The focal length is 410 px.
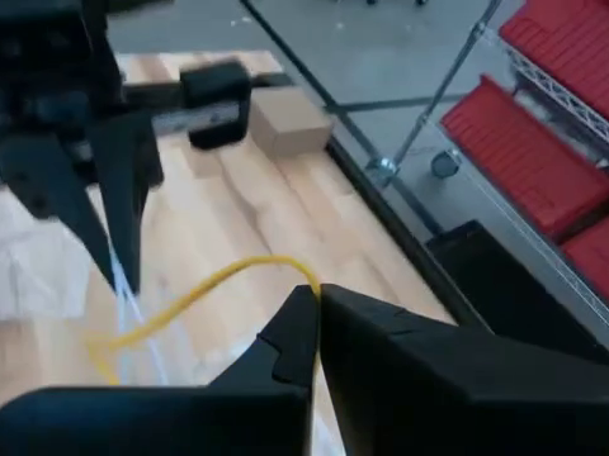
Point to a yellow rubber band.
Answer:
[199,290]

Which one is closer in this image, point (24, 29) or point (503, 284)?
point (24, 29)

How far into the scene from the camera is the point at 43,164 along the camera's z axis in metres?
0.171

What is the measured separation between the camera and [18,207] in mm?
445

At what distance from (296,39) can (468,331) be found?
2.749 metres

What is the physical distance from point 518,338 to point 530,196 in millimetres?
705

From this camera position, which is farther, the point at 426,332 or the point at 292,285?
the point at 292,285

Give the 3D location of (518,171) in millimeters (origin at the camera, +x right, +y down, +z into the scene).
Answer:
(669, -178, 1343)

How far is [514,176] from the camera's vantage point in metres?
1.349

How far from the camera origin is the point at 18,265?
40.4cm

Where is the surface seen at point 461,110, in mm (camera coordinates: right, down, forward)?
(547, -413, 1489)

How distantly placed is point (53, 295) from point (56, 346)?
0.181ft

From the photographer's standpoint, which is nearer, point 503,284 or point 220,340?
point 220,340

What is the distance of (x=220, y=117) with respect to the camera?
228mm

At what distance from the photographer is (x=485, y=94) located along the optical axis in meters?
1.441

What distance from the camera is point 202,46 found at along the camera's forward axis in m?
2.182

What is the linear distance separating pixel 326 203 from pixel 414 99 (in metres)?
2.087

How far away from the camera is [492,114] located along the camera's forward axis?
55.81 inches
